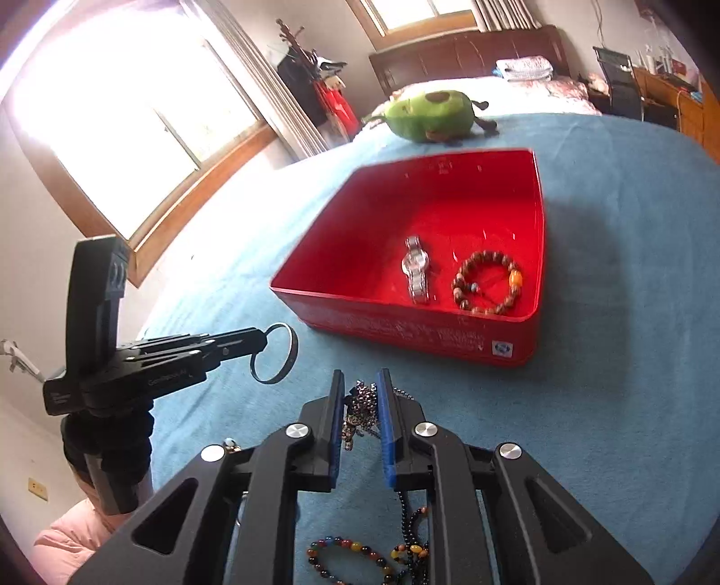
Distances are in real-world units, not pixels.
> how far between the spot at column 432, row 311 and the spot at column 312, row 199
Estimated: 45.5 centimeters.
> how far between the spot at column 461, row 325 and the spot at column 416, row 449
Estimated: 11.5 centimeters.
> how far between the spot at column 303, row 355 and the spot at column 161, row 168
Estimated: 170.2 centimeters.
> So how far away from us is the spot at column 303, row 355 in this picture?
Depth: 29.4 centimeters.
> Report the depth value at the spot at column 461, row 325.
Looks like 17.1 centimeters.
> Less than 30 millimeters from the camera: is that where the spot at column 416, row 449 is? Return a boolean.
False
